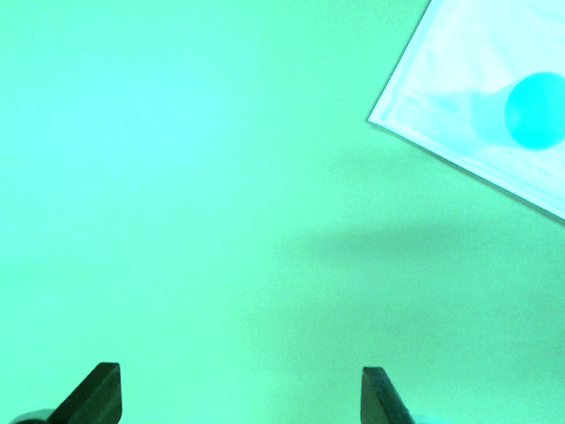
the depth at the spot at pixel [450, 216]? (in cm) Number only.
52.1

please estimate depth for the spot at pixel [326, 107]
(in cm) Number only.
49.5

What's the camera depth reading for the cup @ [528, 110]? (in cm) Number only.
47.7

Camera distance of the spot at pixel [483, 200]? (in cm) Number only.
51.9

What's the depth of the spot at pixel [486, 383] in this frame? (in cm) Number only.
56.4

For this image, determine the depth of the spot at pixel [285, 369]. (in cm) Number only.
55.5

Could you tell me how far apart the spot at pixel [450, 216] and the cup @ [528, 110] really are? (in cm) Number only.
14.5

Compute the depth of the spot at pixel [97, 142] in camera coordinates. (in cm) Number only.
49.7

